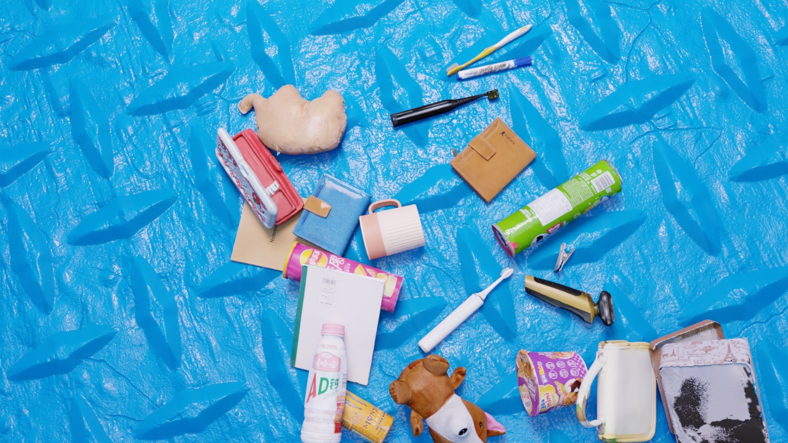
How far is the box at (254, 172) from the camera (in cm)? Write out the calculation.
Edge pixels: (222, 128), (287, 220)
True span across the line of sight ≈ 20.9 cm
Span in the image = sqrt((287 - 222)^2 + (220 - 128)^2) = 113 px
Focal length ≈ 560 px
Depth = focal length * true span / span in the image = 560 * 20.9 / 113 = 103.6 cm
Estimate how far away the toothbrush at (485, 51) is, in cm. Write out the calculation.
Edge pixels: (446, 72), (531, 26)
True span across the line of sight ≈ 18.9 cm
Span in the image = sqrt((531 - 446)^2 + (72 - 26)^2) = 97 px
Depth = focal length * true span / span in the image = 560 * 18.9 / 97 = 109.1 cm
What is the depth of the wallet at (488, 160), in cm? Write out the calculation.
Edge pixels: (467, 182), (517, 135)
True span across the line of sight ≈ 13.1 cm
Span in the image = sqrt((517 - 467)^2 + (182 - 135)^2) = 69 px
Depth = focal length * true span / span in the image = 560 * 13.1 / 69 = 106.3 cm
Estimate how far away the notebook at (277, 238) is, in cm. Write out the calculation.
Edge pixels: (237, 230), (316, 246)
True span across the line of sight ≈ 15.3 cm
Span in the image = sqrt((316 - 237)^2 + (246 - 230)^2) = 81 px
Depth = focal length * true span / span in the image = 560 * 15.3 / 81 = 105.8 cm
